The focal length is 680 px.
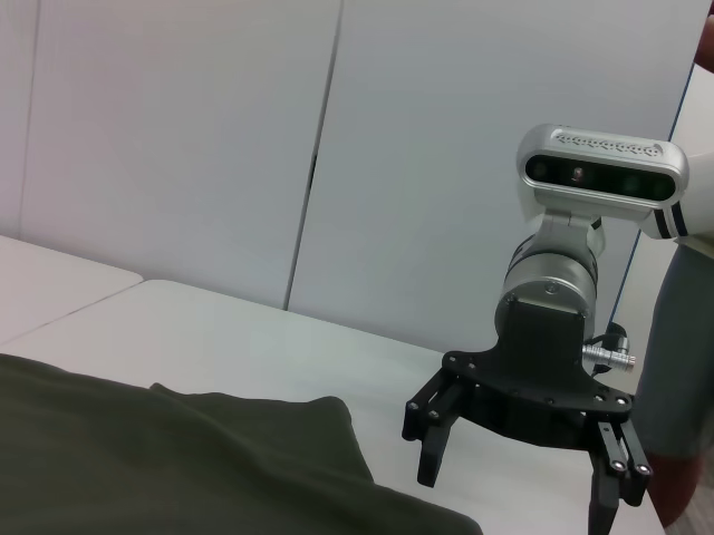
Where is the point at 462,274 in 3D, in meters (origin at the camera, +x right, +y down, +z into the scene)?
(0.135, 0.004, 0.812)

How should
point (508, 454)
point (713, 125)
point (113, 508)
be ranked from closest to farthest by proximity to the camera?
point (113, 508)
point (508, 454)
point (713, 125)

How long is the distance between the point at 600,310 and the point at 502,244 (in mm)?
137

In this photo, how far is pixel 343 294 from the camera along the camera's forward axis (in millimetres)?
843

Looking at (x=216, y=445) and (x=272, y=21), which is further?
(x=272, y=21)

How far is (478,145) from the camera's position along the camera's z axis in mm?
778

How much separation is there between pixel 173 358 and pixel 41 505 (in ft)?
0.823

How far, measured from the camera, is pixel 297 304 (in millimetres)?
856

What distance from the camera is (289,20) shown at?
0.781m

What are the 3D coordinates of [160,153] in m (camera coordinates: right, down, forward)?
(-0.235, -0.147, 0.846)

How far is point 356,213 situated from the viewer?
0.819m

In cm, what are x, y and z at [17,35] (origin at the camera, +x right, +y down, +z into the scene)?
(-40.8, -29.1, 84.3)

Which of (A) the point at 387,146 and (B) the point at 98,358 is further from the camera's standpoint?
(A) the point at 387,146

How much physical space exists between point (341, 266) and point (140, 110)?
31.3cm

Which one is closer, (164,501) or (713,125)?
(164,501)

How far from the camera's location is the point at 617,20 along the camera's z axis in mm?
723

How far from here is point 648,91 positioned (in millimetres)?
735

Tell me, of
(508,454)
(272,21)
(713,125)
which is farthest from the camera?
(713,125)

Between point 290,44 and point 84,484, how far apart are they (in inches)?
21.30

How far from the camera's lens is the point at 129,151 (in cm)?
85.2

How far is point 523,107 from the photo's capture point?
29.92 inches

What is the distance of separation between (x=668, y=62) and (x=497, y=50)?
17.9cm

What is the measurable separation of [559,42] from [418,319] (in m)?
0.349
